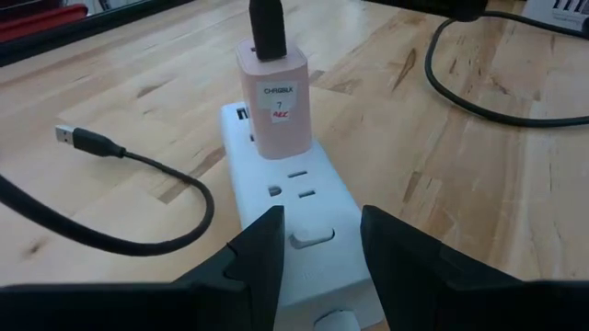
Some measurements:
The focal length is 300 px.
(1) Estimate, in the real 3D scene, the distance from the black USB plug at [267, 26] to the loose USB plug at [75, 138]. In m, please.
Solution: Approximately 0.165 meters.
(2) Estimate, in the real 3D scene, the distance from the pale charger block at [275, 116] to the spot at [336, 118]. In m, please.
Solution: Approximately 0.114 meters.
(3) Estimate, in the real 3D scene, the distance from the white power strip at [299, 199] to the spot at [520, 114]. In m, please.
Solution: Approximately 0.202 meters.
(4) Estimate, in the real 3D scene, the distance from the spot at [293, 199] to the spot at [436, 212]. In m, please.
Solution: Approximately 0.087 meters.
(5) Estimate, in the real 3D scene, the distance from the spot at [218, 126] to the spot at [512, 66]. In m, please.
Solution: Approximately 0.276 meters.
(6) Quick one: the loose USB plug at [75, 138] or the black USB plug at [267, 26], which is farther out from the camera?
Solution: It's the loose USB plug.
